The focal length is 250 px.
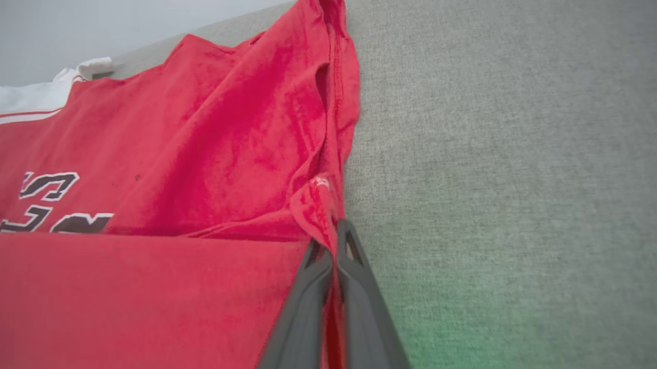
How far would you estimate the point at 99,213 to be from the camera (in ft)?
0.51

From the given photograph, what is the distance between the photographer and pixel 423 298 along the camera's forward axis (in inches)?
4.26

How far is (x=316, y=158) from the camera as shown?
0.431ft

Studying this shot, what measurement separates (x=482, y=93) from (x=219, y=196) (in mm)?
163

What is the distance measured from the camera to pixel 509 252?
10.7 centimetres

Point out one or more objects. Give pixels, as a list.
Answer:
- red fabric [154, 296]

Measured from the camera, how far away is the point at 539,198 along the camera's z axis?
0.375 feet

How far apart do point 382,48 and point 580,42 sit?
0.411ft

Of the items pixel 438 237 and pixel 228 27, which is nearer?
pixel 438 237

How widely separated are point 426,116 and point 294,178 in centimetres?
8.5

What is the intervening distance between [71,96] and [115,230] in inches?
6.96

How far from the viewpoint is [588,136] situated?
0.12 m

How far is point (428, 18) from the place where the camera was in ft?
0.62

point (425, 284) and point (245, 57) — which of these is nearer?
point (425, 284)

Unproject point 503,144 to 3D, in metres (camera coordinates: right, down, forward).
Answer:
(0.091, -0.021, 0.129)

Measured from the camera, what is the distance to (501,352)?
0.10 metres

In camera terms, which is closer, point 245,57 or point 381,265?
point 381,265

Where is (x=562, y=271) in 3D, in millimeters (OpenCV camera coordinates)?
(97, 36, 100)
